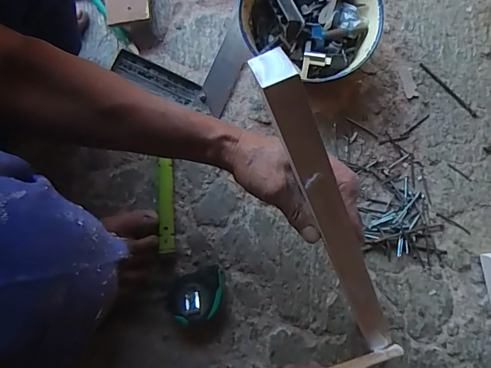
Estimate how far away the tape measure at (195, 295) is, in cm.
54.2
